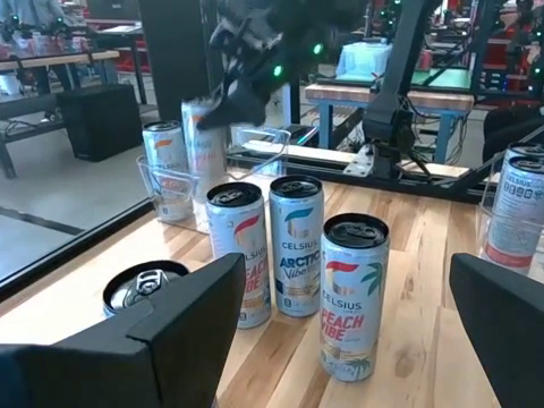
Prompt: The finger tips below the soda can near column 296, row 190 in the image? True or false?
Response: True

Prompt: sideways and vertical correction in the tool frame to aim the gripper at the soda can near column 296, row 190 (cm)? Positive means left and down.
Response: [3.4, 5.5]

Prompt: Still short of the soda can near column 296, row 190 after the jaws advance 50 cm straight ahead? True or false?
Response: False

